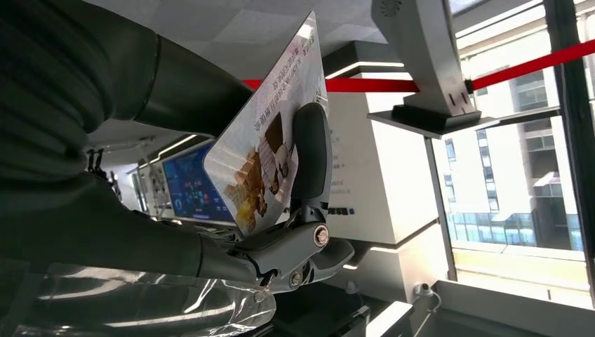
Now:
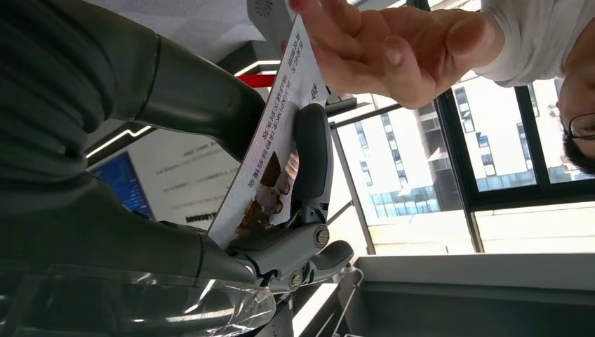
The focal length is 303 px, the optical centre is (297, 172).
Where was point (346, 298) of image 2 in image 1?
[419, 322]
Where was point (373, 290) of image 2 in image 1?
[450, 320]
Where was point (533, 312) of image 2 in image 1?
out of view
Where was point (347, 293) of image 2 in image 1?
[421, 317]
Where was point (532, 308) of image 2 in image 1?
out of view
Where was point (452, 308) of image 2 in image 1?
out of view
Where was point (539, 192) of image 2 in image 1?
out of view
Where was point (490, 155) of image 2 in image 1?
out of view
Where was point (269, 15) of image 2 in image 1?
[394, 15]
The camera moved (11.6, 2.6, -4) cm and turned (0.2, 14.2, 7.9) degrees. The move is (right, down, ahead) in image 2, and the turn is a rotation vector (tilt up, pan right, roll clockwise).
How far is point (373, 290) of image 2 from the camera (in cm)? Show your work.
Match in image 1: (450, 320)
Lens distortion: small
Corrected for the turn = (450, 320) rotated by (-0.2, -14.2, -7.9) degrees = (382, 292)
Shift in x = 382 - 373 = 9 px, too small to triangulate
Depth ≈ 400.4 cm
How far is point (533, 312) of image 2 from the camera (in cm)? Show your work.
Match in image 1: out of view, so can't triangulate
Depth ≈ 294.9 cm
